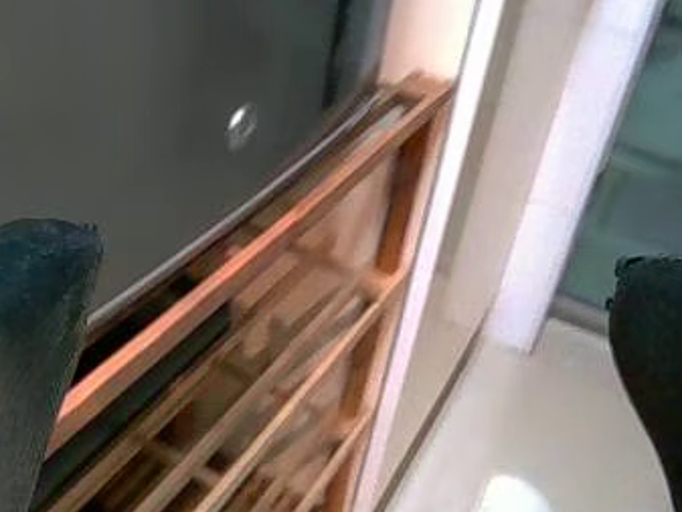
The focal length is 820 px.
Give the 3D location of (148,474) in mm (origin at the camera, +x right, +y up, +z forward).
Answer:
(-125, -140, 529)

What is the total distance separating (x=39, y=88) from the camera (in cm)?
25.7

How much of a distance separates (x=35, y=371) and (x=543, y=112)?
98.7 cm

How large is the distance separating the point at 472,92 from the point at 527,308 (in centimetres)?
69.2

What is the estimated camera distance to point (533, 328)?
1303 millimetres

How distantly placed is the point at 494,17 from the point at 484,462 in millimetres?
694

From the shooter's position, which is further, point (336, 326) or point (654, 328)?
point (336, 326)

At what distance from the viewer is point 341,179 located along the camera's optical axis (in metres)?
0.506

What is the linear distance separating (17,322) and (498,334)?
4.226 feet

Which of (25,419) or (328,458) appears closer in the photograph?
(25,419)

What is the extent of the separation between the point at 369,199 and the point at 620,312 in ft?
1.987

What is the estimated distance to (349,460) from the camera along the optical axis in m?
0.869

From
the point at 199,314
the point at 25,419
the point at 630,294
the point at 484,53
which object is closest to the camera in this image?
the point at 25,419

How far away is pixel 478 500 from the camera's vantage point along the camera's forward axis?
1081mm

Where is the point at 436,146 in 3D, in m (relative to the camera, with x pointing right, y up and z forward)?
(0.077, 0.091, 0.674)

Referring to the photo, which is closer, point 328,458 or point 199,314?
point 199,314

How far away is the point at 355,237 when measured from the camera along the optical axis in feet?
2.392

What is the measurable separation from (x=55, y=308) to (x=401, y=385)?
0.769 m

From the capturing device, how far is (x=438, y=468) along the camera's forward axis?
3.648ft

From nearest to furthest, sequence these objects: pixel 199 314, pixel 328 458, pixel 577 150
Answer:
pixel 199 314
pixel 328 458
pixel 577 150

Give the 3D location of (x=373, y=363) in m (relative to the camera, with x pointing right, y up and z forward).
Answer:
(0.030, -0.103, 0.809)

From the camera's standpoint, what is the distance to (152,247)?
14.39 inches

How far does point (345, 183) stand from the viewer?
0.517 m
